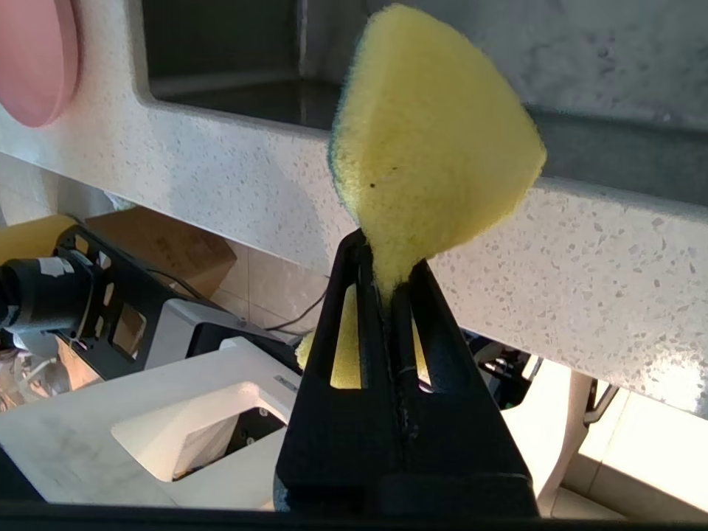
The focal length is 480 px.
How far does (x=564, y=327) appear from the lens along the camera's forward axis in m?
0.270

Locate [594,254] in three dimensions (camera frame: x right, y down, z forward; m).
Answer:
(0.124, -0.006, 0.250)

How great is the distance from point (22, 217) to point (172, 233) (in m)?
1.649

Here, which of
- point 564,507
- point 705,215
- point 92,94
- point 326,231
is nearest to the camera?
point 705,215

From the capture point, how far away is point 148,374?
360 millimetres

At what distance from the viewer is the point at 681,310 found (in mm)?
235

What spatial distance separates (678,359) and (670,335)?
0.51 inches

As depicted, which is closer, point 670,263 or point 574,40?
point 670,263

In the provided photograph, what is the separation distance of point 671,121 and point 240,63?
0.403m

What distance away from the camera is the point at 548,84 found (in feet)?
1.391

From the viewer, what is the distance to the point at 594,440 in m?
1.210

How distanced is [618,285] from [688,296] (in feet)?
0.097

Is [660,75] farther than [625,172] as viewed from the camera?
Yes

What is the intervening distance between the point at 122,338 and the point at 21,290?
0.117 m

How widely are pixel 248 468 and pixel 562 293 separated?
221 millimetres

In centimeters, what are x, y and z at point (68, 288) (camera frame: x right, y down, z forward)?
(-33.2, 2.7, 53.7)

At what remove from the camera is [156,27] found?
0.420 meters

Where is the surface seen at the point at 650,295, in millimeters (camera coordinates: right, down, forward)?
(147, 15, 241)

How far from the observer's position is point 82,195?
85.44 inches

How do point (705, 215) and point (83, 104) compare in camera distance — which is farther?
point (83, 104)

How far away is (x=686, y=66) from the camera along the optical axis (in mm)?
369

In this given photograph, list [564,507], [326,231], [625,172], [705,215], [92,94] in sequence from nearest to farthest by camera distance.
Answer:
[705,215], [625,172], [326,231], [92,94], [564,507]

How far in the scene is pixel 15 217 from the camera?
2.690m
